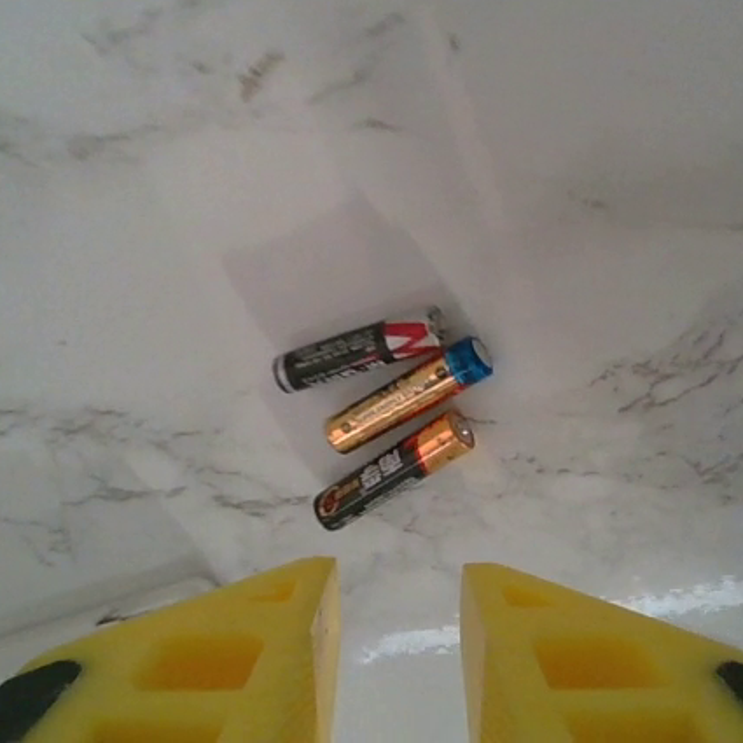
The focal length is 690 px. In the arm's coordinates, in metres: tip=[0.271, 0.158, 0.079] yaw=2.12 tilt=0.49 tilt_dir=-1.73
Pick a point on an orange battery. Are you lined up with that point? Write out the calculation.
Orange battery: pixel (397, 467)
Spot straight below the gripper: (514, 456)
Gap right in the image ≈ -0.024 m
Gap up in the image ≈ -0.003 m
Image right, in the arm's axes = (cos(yaw), sin(yaw)) = (cos(2.12), sin(2.12)) = (-0.522, 0.853)
Image up, in the arm's axes = (-sin(yaw), cos(yaw)) = (-0.853, -0.522)
Move = gap right * image right + gap up * image up = -0.024 * (-0.522, 0.853) + (-0.003) * (-0.853, -0.522) = (0.015, -0.019) m
Goal = tip + move = (0.271, 0.158) + (0.015, -0.019) = (0.286, 0.139) m
Length of the move = sqrt(0.015^2 + (-0.019)^2) = 0.024 m
Lined up (within 0.02 m)? 0.024 >= 0.02, so no
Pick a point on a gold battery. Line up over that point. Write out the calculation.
Gold battery: pixel (409, 392)
Spot straight below the gripper: (514, 456)
Gap right in the image ≈ -0.021 m
Gap up in the image ≈ 0.015 m
Image right, in the arm's axes = (cos(yaw), sin(yaw)) = (cos(2.12), sin(2.12)) = (-0.522, 0.853)
Image up, in the arm's axes = (-sin(yaw), cos(yaw)) = (-0.853, -0.522)
Move = gap right * image right + gap up * image up = -0.021 * (-0.522, 0.853) + 0.015 * (-0.853, -0.522) = (-0.002, -0.026) m
Goal = tip + move = (0.271, 0.158) + (-0.002, -0.026) = (0.269, 0.132) m
Length of the move = sqrt((-0.002)^2 + (-0.026)^2) = 0.026 m
Lined up before the move (within 0.02 m)? 0.026 >= 0.02, so no
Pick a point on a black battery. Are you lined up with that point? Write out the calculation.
Black battery: pixel (357, 355)
Spot straight below the gripper: (514, 456)
Gap right in the image ≈ -0.034 m
Gap up in the image ≈ 0.022 m
Image right, in the arm's axes = (cos(yaw), sin(yaw)) = (cos(2.12), sin(2.12)) = (-0.522, 0.853)
Image up, in the arm's axes = (-sin(yaw), cos(yaw)) = (-0.853, -0.522)
Move = gap right * image right + gap up * image up = -0.034 * (-0.522, 0.853) + 0.022 * (-0.853, -0.522) = (-0.001, -0.040) m
Goal = tip + move = (0.271, 0.158) + (-0.001, -0.040) = (0.270, 0.118) m
Length of the move = sqrt((-0.001)^2 + (-0.040)^2) = 0.040 m
Lined up (within 0.02 m)? 0.040 >= 0.02, so no
